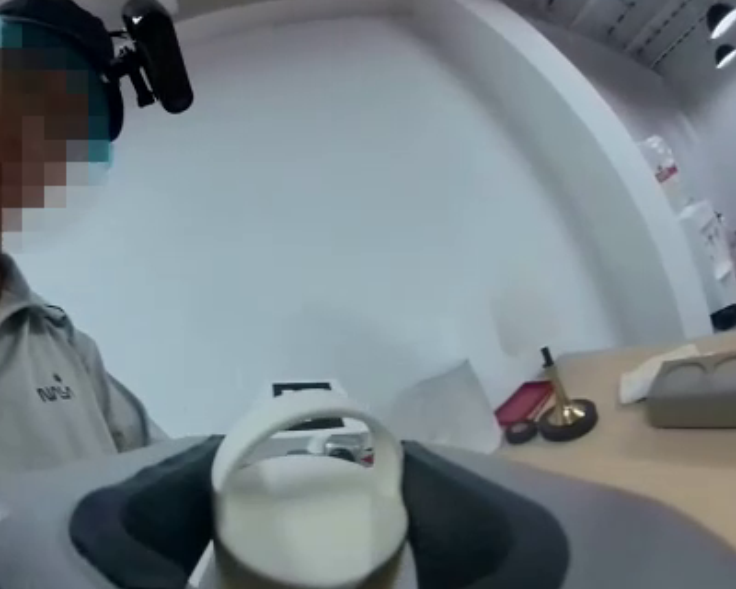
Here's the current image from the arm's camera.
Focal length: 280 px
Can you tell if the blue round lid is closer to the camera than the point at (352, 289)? Not in this picture.
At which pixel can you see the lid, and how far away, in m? (308, 534), 0.06 m
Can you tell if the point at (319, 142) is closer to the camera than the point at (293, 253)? Nope.
